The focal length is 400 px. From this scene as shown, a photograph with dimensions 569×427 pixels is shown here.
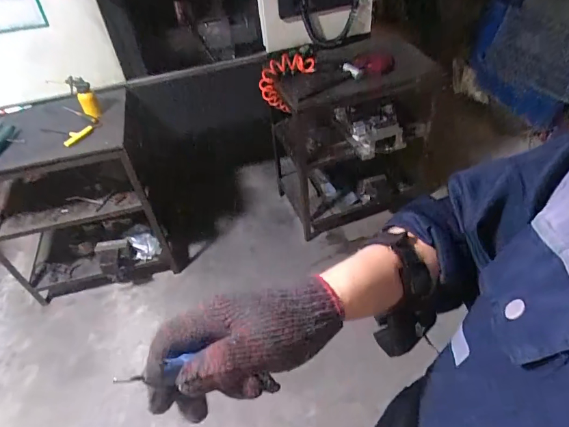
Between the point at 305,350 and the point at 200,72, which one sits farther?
the point at 200,72

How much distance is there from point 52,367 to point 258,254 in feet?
3.430

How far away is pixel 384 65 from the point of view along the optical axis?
5.107 ft

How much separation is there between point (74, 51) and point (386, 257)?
133.6cm

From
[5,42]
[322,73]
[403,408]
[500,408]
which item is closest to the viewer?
[500,408]

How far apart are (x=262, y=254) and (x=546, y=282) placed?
1.901 meters

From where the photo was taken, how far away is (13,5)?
1.179 m

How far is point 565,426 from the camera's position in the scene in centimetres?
21.3

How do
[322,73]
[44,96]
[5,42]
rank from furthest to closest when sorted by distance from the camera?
[322,73] > [44,96] > [5,42]

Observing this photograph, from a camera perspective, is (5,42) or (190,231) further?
(190,231)

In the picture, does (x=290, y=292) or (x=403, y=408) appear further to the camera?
(x=403, y=408)

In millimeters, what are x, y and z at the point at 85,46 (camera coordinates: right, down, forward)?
(-646, -541, 1305)

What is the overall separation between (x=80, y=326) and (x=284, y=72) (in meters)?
1.325

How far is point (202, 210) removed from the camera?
6.625 ft

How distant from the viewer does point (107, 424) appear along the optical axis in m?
1.402

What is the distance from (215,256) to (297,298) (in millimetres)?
1770

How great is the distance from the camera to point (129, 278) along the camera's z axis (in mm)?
1731

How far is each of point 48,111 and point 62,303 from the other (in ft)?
2.800

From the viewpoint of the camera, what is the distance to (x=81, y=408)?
4.551 feet

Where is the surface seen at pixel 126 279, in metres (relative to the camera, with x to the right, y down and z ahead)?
(-0.680, 0.285, 1.732)

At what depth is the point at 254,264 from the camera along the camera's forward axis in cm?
209.5

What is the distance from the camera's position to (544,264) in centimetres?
27.4

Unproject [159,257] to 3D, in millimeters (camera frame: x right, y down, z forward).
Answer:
(-541, 191, 1740)
